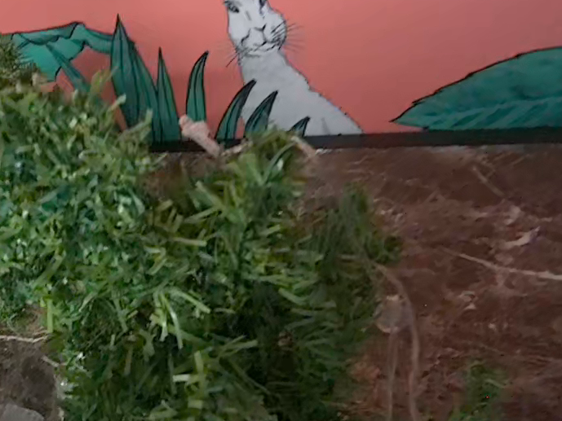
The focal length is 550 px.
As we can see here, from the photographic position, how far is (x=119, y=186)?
0.164 metres

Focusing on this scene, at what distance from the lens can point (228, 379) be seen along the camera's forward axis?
8.31 inches

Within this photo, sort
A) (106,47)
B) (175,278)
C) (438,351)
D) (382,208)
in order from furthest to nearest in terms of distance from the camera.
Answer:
(106,47)
(382,208)
(438,351)
(175,278)

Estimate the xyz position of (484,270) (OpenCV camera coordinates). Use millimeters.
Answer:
(160, 50, 550)

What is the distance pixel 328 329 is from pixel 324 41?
0.424 m

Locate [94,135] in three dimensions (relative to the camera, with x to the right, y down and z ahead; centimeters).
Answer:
(-5.7, -2.2, 16.3)

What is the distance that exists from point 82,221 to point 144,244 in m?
0.026

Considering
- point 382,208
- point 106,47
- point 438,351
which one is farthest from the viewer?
point 106,47

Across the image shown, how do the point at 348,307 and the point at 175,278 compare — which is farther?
the point at 348,307

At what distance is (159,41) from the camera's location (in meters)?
0.675

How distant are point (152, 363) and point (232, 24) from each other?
0.485m

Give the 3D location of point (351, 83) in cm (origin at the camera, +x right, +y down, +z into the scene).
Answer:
(6.6, -12.7, 66.7)

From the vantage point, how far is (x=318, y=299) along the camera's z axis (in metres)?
0.258

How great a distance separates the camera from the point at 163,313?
21.3 cm

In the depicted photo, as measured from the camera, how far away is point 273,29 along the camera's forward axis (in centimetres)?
63.2

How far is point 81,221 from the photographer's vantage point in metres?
0.164

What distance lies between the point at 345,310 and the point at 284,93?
45.6 centimetres

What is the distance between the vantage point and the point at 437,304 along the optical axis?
54.0cm

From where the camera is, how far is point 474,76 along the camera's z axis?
24.74 inches

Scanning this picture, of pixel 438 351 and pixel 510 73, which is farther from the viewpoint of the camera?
pixel 510 73

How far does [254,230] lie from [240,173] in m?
0.021

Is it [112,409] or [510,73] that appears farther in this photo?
[510,73]

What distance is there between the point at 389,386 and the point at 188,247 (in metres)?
0.338
